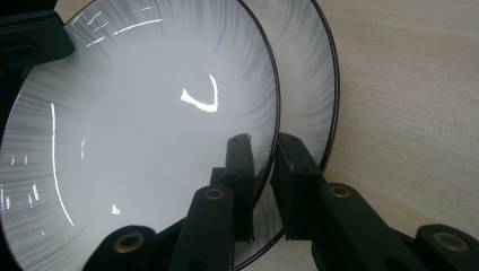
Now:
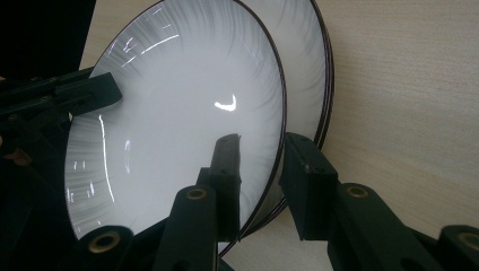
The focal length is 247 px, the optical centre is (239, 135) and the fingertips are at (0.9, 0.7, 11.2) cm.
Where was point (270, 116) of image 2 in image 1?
[257, 127]
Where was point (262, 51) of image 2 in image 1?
[256, 54]
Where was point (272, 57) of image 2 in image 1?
[268, 63]
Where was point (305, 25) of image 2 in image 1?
[310, 47]
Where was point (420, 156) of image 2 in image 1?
[416, 197]
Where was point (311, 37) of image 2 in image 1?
[316, 60]
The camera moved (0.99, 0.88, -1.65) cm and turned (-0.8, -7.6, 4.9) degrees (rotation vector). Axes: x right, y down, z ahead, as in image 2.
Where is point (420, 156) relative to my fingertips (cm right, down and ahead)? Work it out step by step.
In image 1: (416, 197)
Lens distortion: small
With the camera's turn undone = (416, 197) rotated by (0.8, 7.6, -4.9) degrees = (476, 182)
Shift in x = 476 - 420 = 56 px
Pixels from centre = 476 - 239 = 237 px
Depth = (focal length * move right - pixels from centre * move ahead) / shift = (247 * 0.99 - 237 * (-1.65)) / 56 = (244.53 - (-391.05)) / 56 = 635.58 / 56 = 11.3 cm
Right of the camera = (x - centre x) * depth / focal length = (420 - 239) * 11.3 / 247 = 8.3 cm
Down from the camera = (y - centre y) * depth / focal length = (156 - 135) * 11.3 / 247 = 1.0 cm
From the fingertips = (right, down, depth) - fingertips = (8.3, 1.0, 11.3) - (0.9, 0.7, 11.2) = (7.4, 0.3, 0.1) cm
Between the fingers? no
